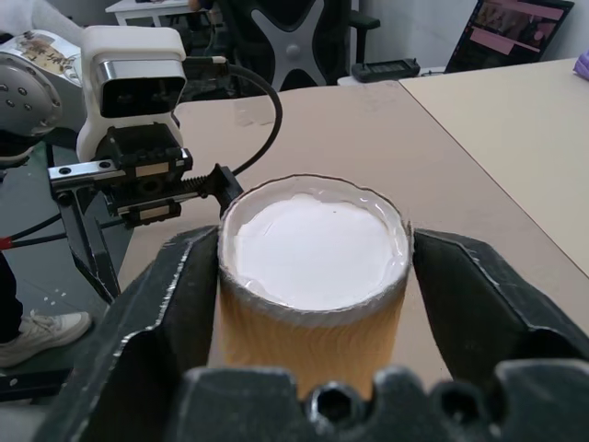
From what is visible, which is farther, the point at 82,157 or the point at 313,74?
the point at 313,74

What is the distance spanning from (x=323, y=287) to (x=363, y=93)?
0.574 metres

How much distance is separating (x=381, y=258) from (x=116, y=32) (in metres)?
0.165

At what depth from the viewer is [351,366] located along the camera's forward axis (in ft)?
0.304

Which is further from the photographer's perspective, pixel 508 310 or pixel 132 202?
pixel 132 202

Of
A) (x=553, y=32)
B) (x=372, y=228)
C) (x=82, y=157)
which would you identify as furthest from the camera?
(x=553, y=32)

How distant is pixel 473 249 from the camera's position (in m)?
0.077

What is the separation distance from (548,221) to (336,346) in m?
0.338

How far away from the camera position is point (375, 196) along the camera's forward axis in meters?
0.117

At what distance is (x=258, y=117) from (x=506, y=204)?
35.5 cm

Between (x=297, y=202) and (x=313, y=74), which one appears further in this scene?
(x=313, y=74)

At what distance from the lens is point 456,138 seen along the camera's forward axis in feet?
1.535

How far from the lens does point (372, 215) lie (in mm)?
112

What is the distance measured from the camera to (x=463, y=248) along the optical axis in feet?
0.258

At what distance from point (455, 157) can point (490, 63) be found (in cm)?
64.3

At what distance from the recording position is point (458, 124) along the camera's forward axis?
0.498m

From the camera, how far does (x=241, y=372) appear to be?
55mm

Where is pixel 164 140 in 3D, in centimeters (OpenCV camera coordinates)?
(-7.4, -4.5, 20.9)

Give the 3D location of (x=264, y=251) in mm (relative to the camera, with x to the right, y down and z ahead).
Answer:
(-8, 9, 99)

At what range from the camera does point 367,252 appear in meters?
0.100

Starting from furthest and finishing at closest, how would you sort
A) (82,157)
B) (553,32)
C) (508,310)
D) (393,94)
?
1. (553,32)
2. (393,94)
3. (82,157)
4. (508,310)

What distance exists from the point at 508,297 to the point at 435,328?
0.031 meters

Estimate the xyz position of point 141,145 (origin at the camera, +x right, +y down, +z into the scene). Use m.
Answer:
(-0.084, -0.040, 0.202)
